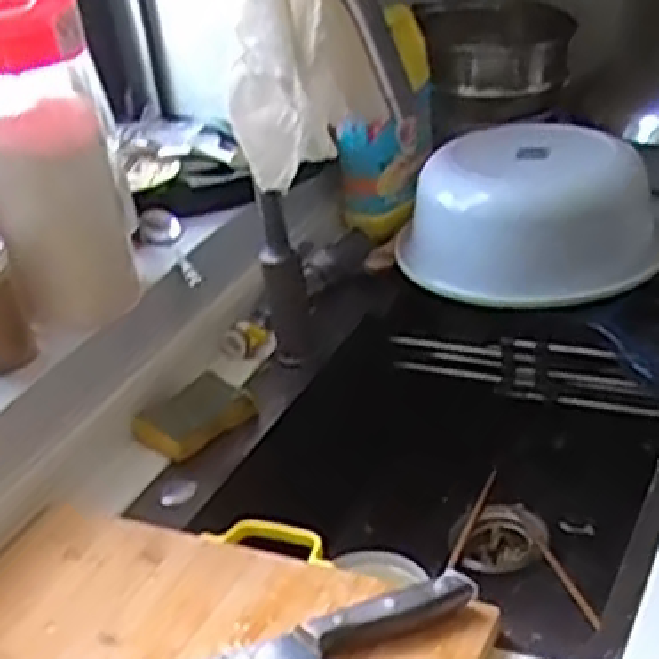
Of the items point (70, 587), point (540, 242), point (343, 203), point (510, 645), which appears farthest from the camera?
point (343, 203)

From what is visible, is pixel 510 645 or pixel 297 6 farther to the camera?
pixel 297 6

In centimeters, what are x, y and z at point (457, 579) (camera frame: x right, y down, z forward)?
(8.9, 17.5, 68.0)

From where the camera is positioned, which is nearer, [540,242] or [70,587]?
[70,587]

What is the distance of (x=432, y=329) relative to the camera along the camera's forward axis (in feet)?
3.701

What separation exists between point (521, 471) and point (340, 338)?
10.15 inches

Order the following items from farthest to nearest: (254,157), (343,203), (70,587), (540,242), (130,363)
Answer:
1. (343,203)
2. (540,242)
3. (130,363)
4. (254,157)
5. (70,587)

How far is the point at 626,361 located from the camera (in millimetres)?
1006

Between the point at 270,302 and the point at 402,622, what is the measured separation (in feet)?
1.496

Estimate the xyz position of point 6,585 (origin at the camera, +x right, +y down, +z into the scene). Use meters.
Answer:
(-0.254, 0.201, 0.783)

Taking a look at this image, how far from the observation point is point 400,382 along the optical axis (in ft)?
3.744

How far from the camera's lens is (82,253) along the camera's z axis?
2.990ft

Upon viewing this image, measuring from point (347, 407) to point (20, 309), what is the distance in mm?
391

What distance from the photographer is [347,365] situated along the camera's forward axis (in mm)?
1141

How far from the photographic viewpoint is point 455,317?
1117 millimetres

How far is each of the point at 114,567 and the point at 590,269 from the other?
649 millimetres

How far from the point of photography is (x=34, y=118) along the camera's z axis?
0.865m

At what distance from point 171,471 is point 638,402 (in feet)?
1.643

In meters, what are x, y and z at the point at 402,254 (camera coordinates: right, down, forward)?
(0.086, -0.083, 1.192)

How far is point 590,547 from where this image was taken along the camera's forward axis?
3.387 ft

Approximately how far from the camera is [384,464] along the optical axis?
3.748 feet

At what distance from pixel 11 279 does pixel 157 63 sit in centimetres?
45.8

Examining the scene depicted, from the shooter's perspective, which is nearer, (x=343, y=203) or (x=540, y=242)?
(x=540, y=242)
